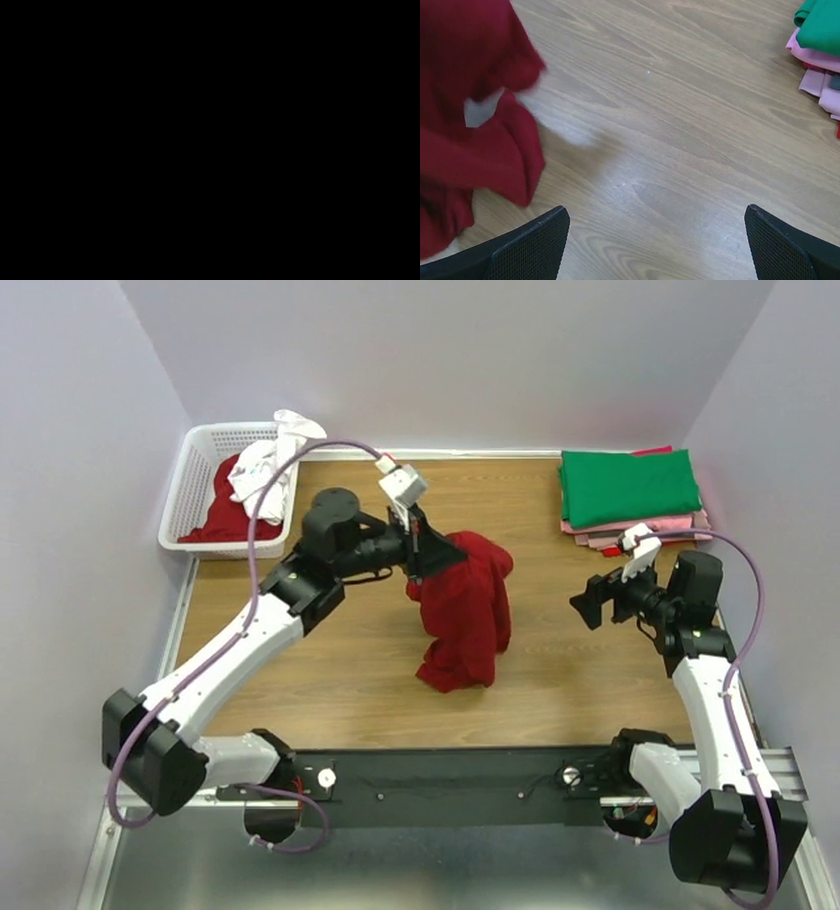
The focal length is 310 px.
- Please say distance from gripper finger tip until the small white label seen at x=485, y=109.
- 0.287 m
